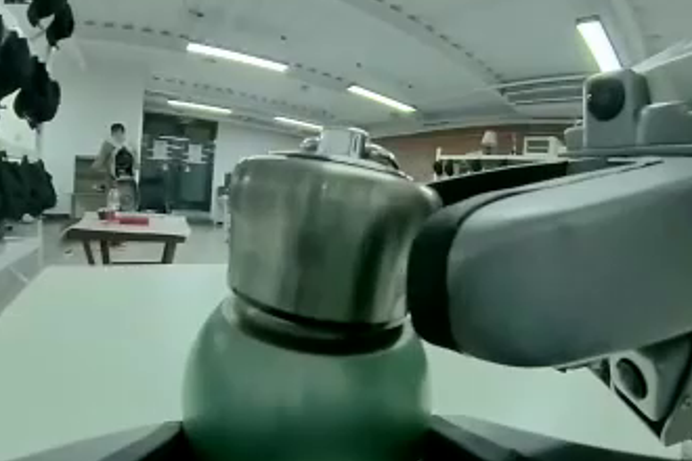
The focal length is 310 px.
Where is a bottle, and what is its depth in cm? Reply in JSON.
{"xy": [305, 397], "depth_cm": 7.6}
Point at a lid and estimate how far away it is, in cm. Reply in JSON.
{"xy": [328, 223], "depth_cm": 7.0}
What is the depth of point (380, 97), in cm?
425.0
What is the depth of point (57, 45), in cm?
111.9
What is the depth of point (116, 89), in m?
4.06
